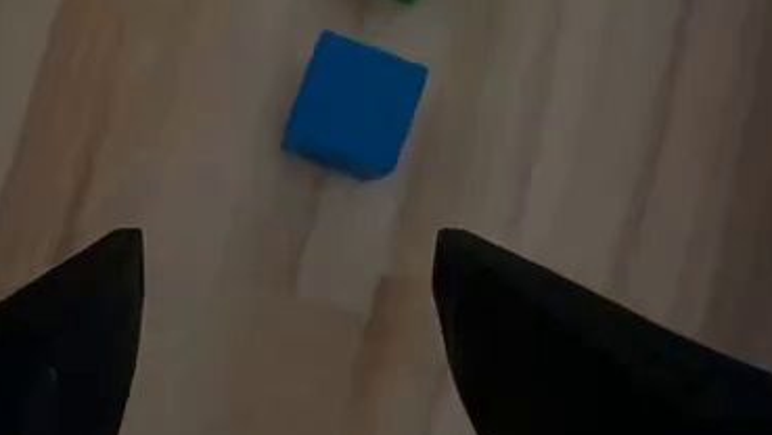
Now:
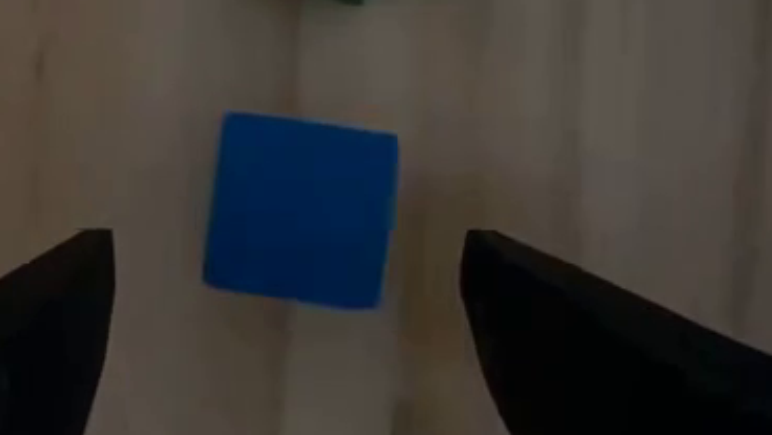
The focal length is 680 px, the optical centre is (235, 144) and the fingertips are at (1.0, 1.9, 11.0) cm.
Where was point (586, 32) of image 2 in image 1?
[559, 45]
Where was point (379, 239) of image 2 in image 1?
[405, 123]
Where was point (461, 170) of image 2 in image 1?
[460, 116]
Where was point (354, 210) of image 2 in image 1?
[393, 103]
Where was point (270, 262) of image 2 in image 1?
[331, 126]
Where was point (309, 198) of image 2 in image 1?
[365, 92]
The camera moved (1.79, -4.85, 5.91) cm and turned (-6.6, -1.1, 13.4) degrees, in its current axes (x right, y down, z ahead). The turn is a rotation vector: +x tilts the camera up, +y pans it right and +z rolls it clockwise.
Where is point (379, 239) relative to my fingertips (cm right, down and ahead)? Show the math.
Match in image 1: (405, 123)
Lens distortion: small
Without the rotation = (405, 123) rotated by (6.6, 1.1, -13.4) degrees = (402, 3)
Shift in y = 3 - 239 = -236 px
Pixels from centre = 3 - 144 = -141 px
Depth = (focal length * move down - pixels from centre * move ahead) / shift = (680 * (-4.85) - (-141) * 5.91) / (-236) = (-3298 - (-833.31)) / (-236) = -2464.69 / (-236) = 10.4 cm
Right of the camera = (x - centre x) * depth / focal length = (379 - 235) * 10.4 / 680 = 2.2 cm
Down from the camera = (y - centre y) * depth / focal length = (239 - 144) * 10.4 / 680 = 1.5 cm
Offset = (right, down, depth) - fingertips = (2.2, 1.5, 10.4) - (1.0, 1.9, 11.0) = (1.2, -0.4, -0.6) cm
If I closed now, would that point be between the fingertips? yes
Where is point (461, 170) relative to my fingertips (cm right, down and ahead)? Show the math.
Match in image 1: (460, 116)
Lens distortion: small
Without the rotation = (460, 116) rotated by (6.6, 1.1, -13.4) degrees = (456, -17)
Shift in y = -17 - 170 = -187 px
Pixels from centre = -17 - 144 = -161 px
Depth = (focal length * move down - pixels from centre * move ahead) / shift = (680 * (-4.85) - (-161) * 5.91) / (-187) = (-3298 - (-951.51)) / (-187) = -2346.49 / (-187) = 12.5 cm
Right of the camera = (x - centre x) * depth / focal length = (461 - 235) * 12.5 / 680 = 4.2 cm
Down from the camera = (y - centre y) * depth / focal length = (170 - 144) * 12.5 / 680 = 0.5 cm
Offset = (right, down, depth) - fingertips = (4.2, 0.5, 12.5) - (1.0, 1.9, 11.0) = (3.2, -1.4, 1.5) cm
If I closed now, would that point be between the fingertips? no
